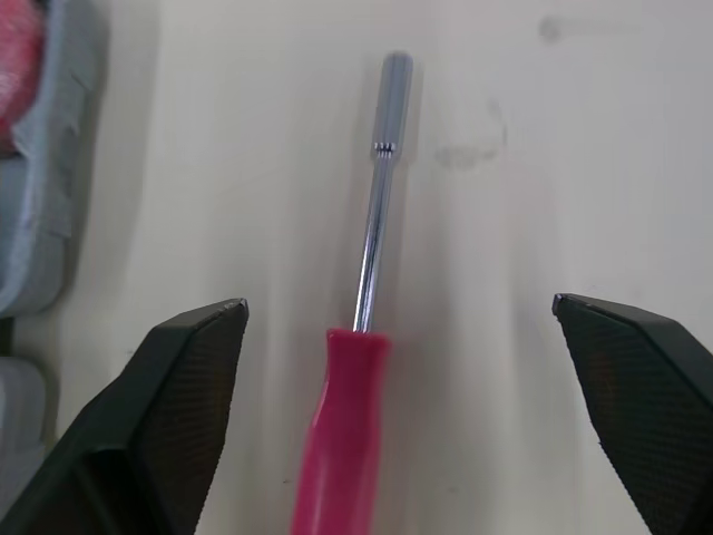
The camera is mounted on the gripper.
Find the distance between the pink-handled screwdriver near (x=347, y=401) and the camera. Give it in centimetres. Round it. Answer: 12 centimetres
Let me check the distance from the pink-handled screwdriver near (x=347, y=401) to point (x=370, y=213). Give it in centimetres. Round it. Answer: 6 centimetres
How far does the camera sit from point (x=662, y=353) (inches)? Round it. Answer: 3 inches
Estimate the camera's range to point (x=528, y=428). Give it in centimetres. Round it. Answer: 13 centimetres
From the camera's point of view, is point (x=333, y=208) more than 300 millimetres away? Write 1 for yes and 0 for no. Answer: 0
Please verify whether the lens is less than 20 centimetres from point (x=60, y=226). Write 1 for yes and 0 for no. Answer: 1
